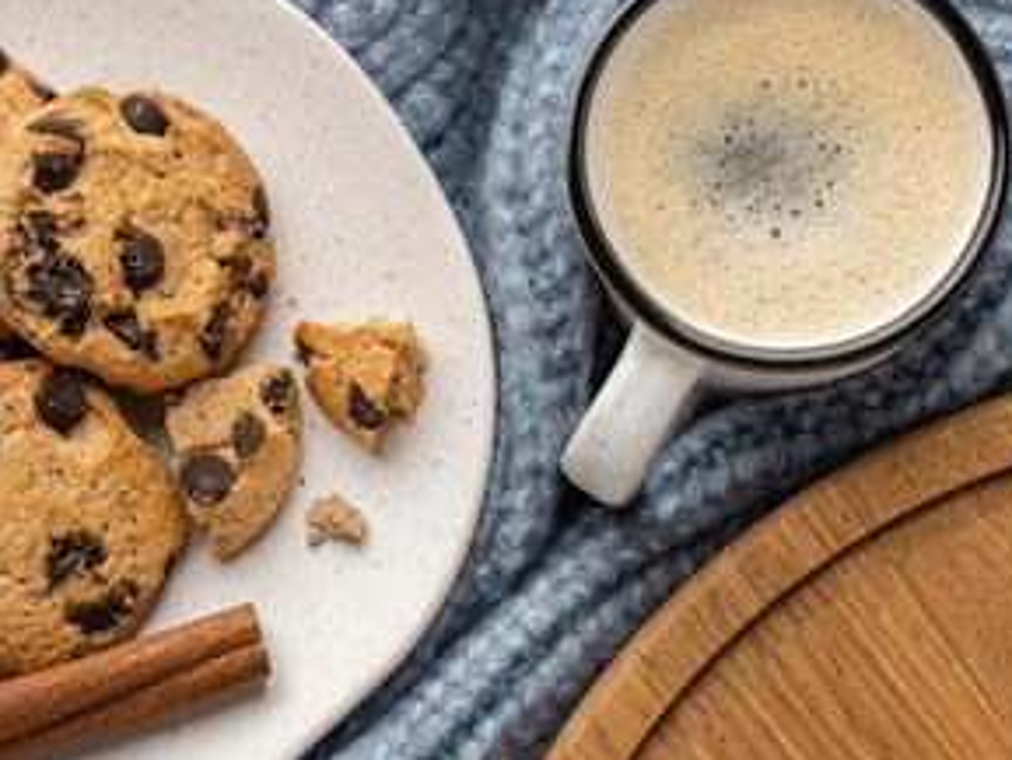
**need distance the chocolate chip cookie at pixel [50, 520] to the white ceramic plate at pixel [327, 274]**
About 7.5cm.

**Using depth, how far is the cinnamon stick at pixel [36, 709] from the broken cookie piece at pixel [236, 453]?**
About 6.3cm.

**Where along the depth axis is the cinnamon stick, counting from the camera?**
About 74.0cm.

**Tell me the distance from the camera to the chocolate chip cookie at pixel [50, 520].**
About 73.8cm.

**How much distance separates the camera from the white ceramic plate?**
About 75.9cm.

